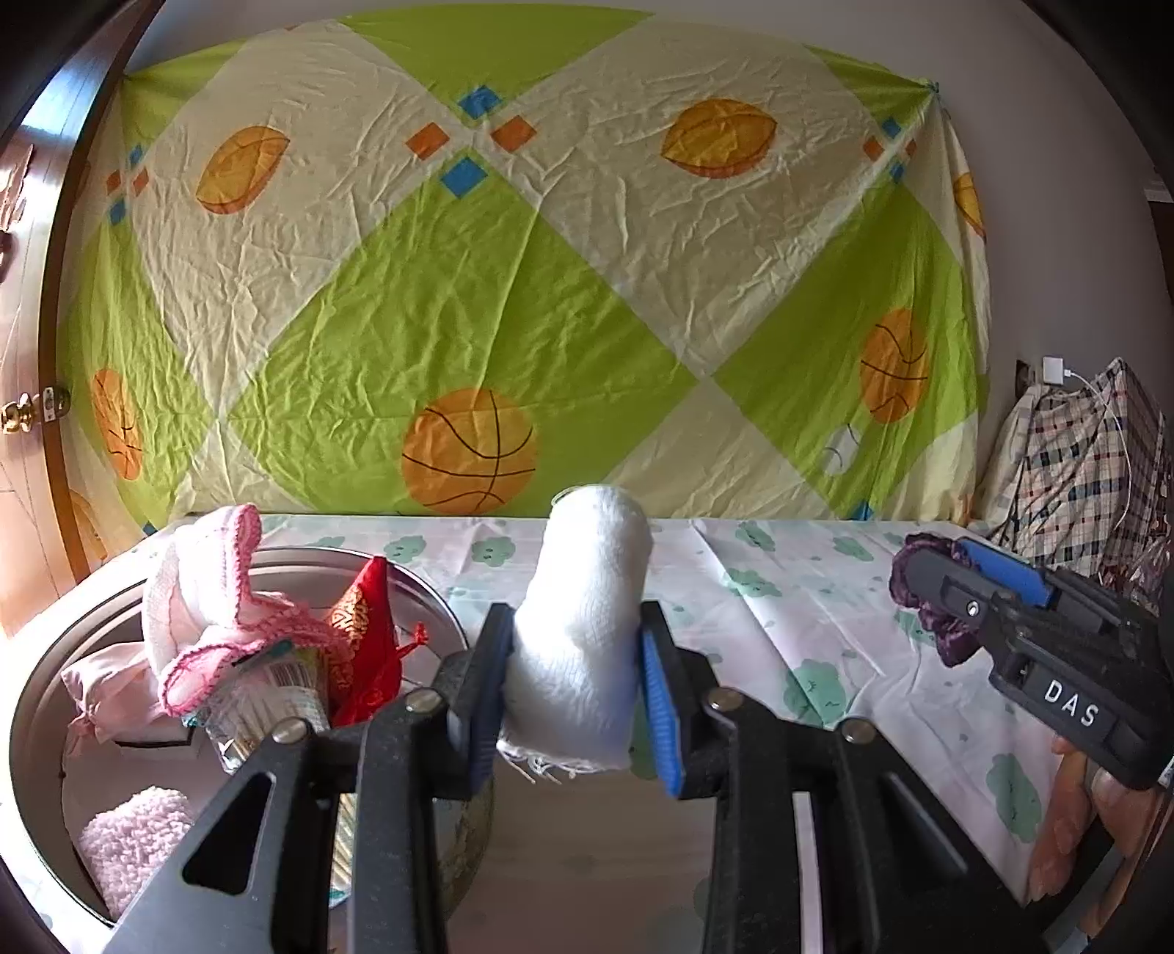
gripper opening for the white rolled towel	3 cm
the pink-edged cloth/the round metal tin farther from lens	the round metal tin
the white rolled towel or the red pouch nearer camera	the white rolled towel
